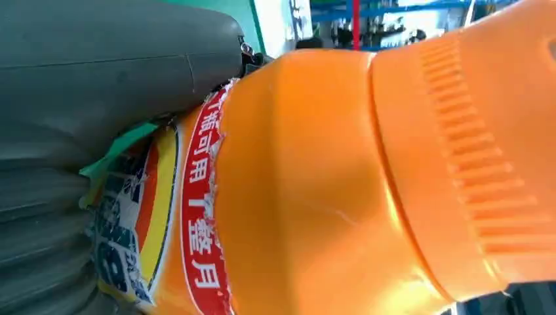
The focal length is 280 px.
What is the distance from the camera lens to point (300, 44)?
1001 mm
